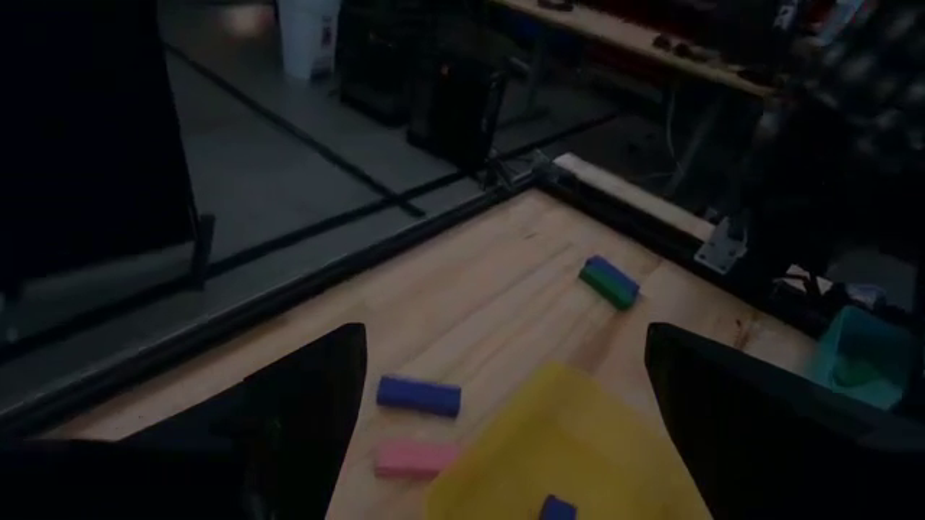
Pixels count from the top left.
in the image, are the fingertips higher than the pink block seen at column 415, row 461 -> Yes.
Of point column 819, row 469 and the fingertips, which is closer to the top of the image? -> The fingertips.
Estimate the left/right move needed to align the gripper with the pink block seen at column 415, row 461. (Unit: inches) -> 2.0 in to the left.
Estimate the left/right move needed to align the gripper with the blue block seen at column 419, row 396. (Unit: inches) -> 2.1 in to the left.
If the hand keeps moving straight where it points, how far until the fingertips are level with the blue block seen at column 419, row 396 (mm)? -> Approx. 265 mm.
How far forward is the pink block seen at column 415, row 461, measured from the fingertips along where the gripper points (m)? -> Approx. 0.207 m.
